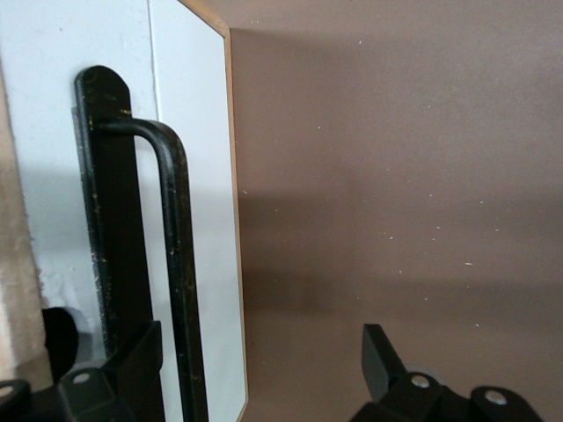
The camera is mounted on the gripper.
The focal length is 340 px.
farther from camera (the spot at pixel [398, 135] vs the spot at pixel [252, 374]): The spot at pixel [252, 374]
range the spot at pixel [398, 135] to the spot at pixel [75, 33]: 21.7 cm
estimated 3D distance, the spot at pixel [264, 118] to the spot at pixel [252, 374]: 24.5 cm
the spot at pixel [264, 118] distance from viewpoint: 28.7 cm
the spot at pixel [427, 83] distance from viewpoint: 25.3 cm
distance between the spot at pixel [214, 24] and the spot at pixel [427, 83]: 16.5 cm
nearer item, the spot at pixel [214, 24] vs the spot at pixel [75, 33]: The spot at pixel [75, 33]
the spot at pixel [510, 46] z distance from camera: 23.7 cm
